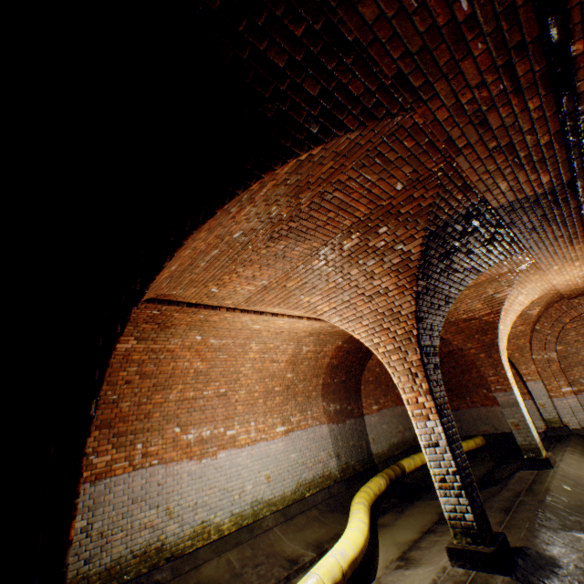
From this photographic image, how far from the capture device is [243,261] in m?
4.16

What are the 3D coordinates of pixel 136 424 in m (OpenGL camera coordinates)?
(-3.19, -2.72, -5.99)

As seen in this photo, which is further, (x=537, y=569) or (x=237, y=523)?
(x=237, y=523)

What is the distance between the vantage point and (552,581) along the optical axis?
3.59m

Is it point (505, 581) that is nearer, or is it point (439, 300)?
point (505, 581)

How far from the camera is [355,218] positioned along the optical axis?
372cm

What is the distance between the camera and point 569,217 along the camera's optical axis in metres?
4.59

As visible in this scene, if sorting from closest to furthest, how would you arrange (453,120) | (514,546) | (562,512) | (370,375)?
(453,120), (514,546), (562,512), (370,375)

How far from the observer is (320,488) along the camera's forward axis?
27.8 ft

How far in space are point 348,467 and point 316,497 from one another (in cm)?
180

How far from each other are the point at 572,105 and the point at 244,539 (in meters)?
8.91

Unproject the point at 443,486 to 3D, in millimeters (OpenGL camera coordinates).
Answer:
(2220, -2864, -4293)

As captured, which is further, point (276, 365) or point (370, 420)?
point (370, 420)

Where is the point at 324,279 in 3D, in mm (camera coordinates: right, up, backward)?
(533, 203, -4809)

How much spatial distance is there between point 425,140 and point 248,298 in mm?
3672

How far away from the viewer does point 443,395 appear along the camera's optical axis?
4770mm

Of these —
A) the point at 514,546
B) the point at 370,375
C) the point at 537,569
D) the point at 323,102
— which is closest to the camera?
the point at 323,102

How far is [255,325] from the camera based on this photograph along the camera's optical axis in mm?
6520

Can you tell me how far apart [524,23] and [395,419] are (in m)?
13.0

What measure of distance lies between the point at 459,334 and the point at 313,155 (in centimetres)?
799

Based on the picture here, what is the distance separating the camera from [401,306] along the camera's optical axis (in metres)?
4.63

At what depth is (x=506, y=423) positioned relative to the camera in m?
12.1

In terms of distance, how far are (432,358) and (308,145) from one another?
13.6ft
